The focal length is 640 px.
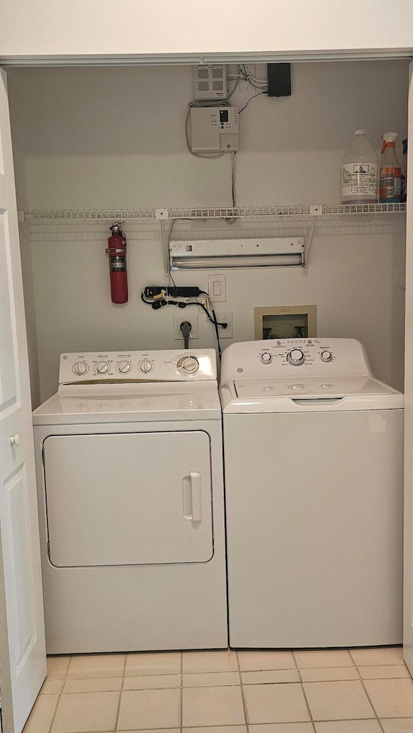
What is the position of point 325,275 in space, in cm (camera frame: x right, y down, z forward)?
(54, -41, 288)

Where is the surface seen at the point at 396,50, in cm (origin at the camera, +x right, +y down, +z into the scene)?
(56, -93, 188)

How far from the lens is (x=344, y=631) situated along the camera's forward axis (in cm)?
228

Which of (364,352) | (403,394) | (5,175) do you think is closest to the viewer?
(5,175)

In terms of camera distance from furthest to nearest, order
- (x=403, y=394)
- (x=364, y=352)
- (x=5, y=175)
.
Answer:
(x=364, y=352), (x=403, y=394), (x=5, y=175)

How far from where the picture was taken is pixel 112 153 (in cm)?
278

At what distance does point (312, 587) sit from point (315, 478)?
40 centimetres

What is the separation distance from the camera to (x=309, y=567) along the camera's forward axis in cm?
224

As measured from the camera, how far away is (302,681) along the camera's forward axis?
2.13 m

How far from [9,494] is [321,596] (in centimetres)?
114

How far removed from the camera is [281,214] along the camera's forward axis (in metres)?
2.68

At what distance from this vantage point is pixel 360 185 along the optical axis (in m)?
2.55

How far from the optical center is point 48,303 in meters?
2.87

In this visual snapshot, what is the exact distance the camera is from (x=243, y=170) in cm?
280

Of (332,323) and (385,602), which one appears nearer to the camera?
(385,602)

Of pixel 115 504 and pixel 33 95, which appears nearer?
pixel 115 504

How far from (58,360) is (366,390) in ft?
4.59

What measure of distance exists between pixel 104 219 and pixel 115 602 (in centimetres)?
156

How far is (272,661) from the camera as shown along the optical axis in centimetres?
225

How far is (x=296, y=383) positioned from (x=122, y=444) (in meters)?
0.72

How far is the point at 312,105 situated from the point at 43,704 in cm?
253

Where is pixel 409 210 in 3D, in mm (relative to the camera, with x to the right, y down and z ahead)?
(640, -492, 2015)

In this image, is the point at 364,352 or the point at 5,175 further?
the point at 364,352
